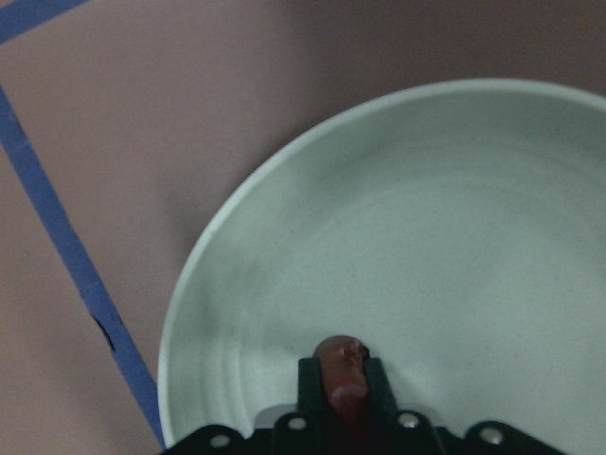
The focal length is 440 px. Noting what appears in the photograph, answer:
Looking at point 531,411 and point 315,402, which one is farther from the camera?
point 531,411

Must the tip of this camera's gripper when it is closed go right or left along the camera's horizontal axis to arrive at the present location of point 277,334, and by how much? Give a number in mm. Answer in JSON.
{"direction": "left", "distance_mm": 23}

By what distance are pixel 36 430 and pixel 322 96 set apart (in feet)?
0.566

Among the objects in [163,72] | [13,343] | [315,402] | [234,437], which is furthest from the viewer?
[13,343]

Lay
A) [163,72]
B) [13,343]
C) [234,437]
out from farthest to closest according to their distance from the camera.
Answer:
[13,343], [163,72], [234,437]

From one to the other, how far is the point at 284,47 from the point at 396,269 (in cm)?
8.4

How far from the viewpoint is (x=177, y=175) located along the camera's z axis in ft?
0.502

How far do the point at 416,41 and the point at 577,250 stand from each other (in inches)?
3.56

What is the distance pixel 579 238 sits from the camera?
150mm

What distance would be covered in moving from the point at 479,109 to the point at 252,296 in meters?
0.095

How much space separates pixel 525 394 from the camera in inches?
6.42

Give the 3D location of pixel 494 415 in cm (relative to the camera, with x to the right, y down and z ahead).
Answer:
(7.1, 7.1, 16.5)

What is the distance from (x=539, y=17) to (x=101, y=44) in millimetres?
143

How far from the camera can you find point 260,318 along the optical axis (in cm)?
15.8

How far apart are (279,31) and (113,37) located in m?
0.056

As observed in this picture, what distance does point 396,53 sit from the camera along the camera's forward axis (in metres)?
0.144

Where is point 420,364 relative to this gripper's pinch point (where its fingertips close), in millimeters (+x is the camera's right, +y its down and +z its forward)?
(30, -7, 2)

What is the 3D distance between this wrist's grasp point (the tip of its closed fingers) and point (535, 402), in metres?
0.074

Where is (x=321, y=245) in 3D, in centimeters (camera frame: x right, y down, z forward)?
(0.5, 0.6, 15.3)

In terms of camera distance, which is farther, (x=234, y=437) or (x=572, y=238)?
(x=572, y=238)

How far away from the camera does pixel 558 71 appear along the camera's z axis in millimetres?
144

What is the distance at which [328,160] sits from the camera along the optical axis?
0.136m

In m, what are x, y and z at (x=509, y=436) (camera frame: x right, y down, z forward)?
(0.048, 0.050, 0.104)

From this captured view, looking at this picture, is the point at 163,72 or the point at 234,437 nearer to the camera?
the point at 234,437

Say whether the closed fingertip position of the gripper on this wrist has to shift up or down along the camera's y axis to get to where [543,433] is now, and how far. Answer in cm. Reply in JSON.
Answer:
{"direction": "down", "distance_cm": 2.0}

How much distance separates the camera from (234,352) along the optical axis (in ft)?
0.520

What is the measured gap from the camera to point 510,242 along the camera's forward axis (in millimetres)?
152
